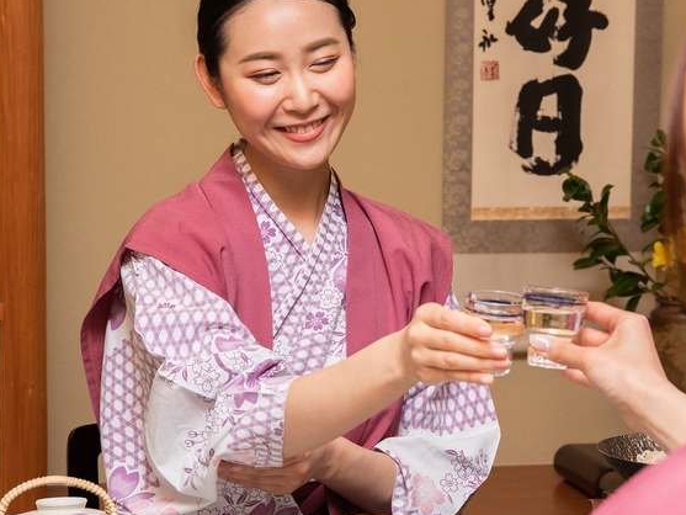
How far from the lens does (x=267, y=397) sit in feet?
4.46

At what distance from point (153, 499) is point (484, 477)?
51 centimetres

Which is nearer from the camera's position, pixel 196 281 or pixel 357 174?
pixel 196 281

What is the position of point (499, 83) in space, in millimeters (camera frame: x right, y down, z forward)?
(460, -512, 3072)

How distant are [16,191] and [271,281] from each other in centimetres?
100

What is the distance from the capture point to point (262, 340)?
156 centimetres

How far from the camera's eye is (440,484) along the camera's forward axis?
1566 mm

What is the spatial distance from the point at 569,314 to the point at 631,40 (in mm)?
2229

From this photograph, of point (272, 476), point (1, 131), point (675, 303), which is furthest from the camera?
point (675, 303)

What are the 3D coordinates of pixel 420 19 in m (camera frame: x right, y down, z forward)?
(0.23, -0.69, 3.04)

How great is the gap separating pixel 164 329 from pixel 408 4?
6.10ft

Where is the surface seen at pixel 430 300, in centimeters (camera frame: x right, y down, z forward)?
(14, 7, 173)

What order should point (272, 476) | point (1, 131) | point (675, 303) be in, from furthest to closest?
1. point (675, 303)
2. point (1, 131)
3. point (272, 476)

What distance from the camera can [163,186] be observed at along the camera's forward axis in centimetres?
295

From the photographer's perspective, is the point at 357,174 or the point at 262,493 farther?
the point at 357,174

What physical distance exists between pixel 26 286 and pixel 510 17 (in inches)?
61.6

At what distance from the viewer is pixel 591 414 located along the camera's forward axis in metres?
3.29

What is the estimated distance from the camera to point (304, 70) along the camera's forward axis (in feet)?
5.17

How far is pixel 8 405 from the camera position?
2404mm

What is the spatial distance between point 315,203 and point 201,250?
11.1 inches

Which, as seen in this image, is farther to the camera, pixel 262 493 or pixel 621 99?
pixel 621 99

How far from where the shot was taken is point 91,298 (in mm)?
2906

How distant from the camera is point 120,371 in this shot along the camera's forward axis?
1574 mm
